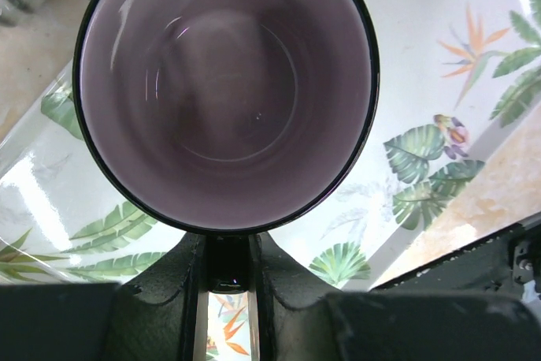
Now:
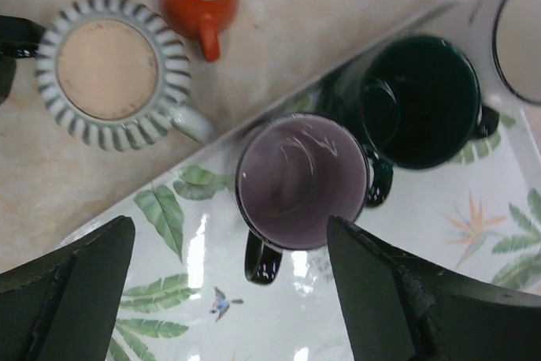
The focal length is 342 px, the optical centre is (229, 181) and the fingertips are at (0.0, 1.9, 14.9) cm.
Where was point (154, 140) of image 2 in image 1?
[25, 0]
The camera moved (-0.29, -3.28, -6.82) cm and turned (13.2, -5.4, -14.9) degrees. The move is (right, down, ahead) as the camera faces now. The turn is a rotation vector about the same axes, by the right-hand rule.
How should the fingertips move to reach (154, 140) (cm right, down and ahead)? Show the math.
Same point in image 1: (25, 0)
Lens distortion: small
Corrected for the turn = (25, 0) rotated by (-13.2, 5.4, 14.9) degrees = (119, 61)
Parallax in y = 61 − 140 = -79 px
Pixels from centre = 61 − 181 = -120 px
Depth = (focal length × move down − pixels from centre × move ahead) ÷ parallax = (342 × (-3.28) − (-120) × (-6.82)) ÷ (-79) = (-1121.76 − 818.4) ÷ (-79) = -1940.16 ÷ (-79) = 24.6 cm
Right of the camera = (x − centre x) × depth ÷ focal length = (154 − 229) × 24.6 ÷ 342 = -5.4 cm
Down from the camera = (y − centre y) × depth ÷ focal length = (140 − 181) × 24.6 ÷ 342 = -2.9 cm
Offset = (right, down, depth) − fingertips = (-5.4, -2.9, 24.6) − (0.0, 1.9, 14.9) = (-5.4, -4.8, 9.7) cm
Would the fingertips close on that exact spot? no
